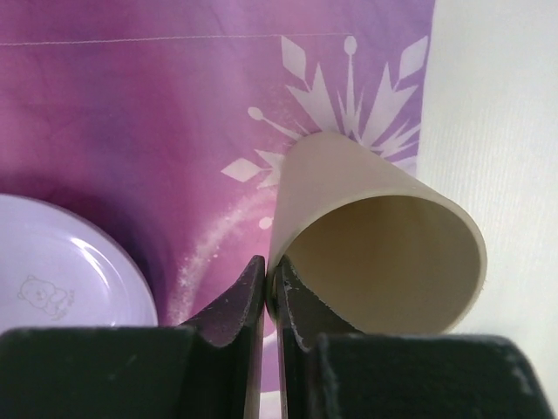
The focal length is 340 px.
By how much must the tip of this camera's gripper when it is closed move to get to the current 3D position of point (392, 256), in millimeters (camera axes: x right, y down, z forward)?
(66, 4, 37)

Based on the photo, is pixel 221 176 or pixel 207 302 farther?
pixel 207 302

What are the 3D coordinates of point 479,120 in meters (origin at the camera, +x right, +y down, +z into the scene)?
(0.141, -0.064, 0.237)

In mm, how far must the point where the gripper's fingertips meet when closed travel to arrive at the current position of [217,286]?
144

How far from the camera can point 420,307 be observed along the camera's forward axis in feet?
0.505

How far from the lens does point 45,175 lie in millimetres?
238

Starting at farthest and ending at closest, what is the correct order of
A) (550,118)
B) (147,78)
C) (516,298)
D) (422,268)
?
(516,298) > (550,118) > (147,78) > (422,268)

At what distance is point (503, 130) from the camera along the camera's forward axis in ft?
0.787

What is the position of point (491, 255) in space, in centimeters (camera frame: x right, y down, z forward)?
(17.6, 3.5, 28.0)

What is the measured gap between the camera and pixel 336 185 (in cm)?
12.7

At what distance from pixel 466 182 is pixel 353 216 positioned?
0.096 m

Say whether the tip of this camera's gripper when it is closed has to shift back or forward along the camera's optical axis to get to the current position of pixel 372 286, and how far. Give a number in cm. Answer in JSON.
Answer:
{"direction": "forward", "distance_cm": 3.1}

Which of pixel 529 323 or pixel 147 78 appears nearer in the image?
pixel 147 78

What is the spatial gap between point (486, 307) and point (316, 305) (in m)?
0.280

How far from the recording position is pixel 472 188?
0.840 feet

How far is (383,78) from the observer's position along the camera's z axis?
222 millimetres

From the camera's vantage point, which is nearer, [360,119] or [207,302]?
[360,119]

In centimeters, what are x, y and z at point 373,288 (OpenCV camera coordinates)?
(4.9, 4.0, 17.8)

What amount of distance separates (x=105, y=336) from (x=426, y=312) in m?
0.146

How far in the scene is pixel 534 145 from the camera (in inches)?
9.65

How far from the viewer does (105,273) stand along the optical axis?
0.876 feet

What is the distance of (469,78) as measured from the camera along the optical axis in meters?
0.226

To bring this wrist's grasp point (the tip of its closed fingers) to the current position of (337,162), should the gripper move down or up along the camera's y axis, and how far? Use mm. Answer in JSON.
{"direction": "up", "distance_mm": 43}

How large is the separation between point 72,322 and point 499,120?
1.207 feet

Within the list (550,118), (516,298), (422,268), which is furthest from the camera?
(516,298)

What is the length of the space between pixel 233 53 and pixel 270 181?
0.285 feet

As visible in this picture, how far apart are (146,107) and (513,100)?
0.250m
